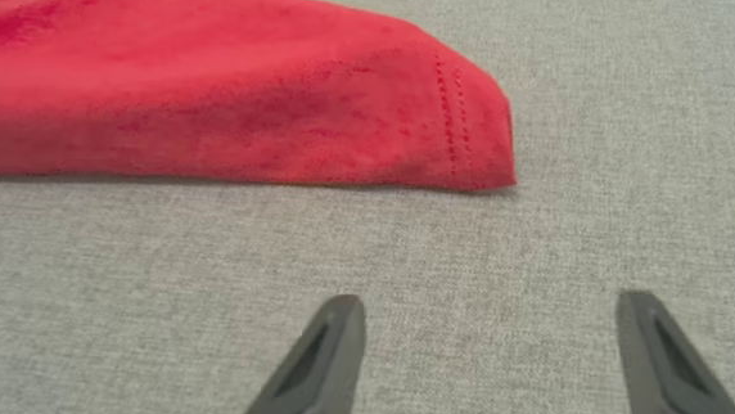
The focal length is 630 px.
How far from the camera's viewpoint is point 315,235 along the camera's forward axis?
0.587 feet

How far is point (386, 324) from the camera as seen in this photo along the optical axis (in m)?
0.153

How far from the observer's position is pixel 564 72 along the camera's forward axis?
22.9cm

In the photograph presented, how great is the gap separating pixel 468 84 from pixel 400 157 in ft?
0.091

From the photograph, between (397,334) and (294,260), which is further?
(294,260)

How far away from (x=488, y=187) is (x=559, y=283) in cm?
3.9

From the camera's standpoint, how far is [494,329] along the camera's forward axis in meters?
0.148

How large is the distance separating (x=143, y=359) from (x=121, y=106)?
0.248 feet

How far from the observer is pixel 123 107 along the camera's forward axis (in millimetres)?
193

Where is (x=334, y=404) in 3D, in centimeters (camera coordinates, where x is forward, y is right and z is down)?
(8.7, -0.4, 2.7)

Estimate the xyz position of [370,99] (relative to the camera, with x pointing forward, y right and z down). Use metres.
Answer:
(0.180, 0.001, -0.029)

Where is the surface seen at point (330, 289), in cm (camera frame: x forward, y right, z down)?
(16.4, -0.9, 2.1)

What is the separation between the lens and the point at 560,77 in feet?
0.747

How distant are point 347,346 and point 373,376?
0.051m

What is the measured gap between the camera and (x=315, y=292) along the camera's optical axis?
0.538 feet

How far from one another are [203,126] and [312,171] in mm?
33

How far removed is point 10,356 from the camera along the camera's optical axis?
16.4 centimetres

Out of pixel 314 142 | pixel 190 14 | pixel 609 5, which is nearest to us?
pixel 314 142

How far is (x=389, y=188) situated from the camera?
19.0 centimetres

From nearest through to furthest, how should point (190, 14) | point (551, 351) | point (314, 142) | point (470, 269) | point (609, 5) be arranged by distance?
point (551, 351)
point (470, 269)
point (314, 142)
point (190, 14)
point (609, 5)

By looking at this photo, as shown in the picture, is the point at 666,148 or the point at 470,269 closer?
the point at 470,269

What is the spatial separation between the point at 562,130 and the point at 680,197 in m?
0.045

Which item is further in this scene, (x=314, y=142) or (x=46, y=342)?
(x=314, y=142)
